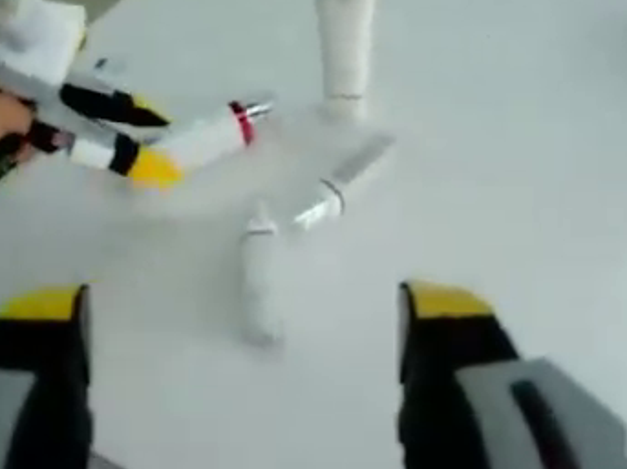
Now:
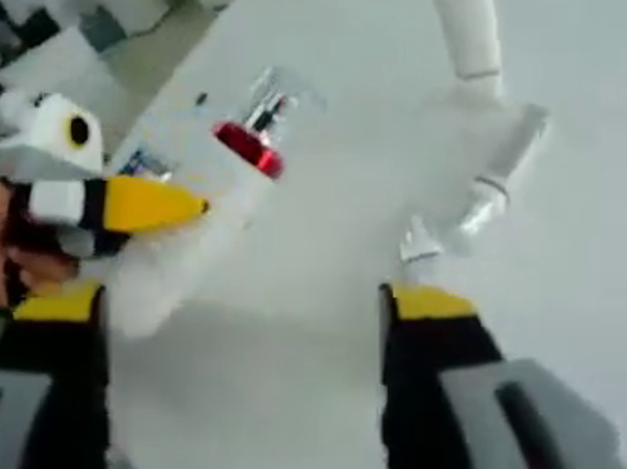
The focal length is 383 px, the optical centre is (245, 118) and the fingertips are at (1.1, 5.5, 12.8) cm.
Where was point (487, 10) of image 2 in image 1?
[362, 46]
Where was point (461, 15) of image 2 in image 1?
[337, 45]
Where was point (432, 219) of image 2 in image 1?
[275, 207]
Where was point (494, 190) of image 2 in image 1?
[332, 193]
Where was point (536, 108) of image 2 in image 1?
[384, 136]
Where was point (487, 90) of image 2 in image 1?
[348, 110]
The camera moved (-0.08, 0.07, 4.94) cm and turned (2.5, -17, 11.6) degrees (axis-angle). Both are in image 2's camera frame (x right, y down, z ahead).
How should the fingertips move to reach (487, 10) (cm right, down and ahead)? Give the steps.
Match in image 1: (362, 46)
Lens distortion: too large to triangulate
Depth ≈ 23.3 cm
Right of the camera ≈ 17.8 cm
Down from the camera ≈ -8.0 cm
From the fingertips = (right, down, depth) - fingertips = (17.8, -8.0, 23.3) - (1.1, 5.5, 12.8) = (16.7, -13.5, 10.5) cm
Is that point where the fingertips would close? no
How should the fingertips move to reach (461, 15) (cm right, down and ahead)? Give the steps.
Match in image 1: (337, 45)
Lens distortion: too large to triangulate
Depth ≈ 24.1 cm
Right of the camera ≈ 15.8 cm
Down from the camera ≈ -7.6 cm
From the fingertips = (right, down, depth) - fingertips = (15.8, -7.6, 24.1) - (1.1, 5.5, 12.8) = (14.7, -13.1, 11.3) cm
Is that point where the fingertips would close? no
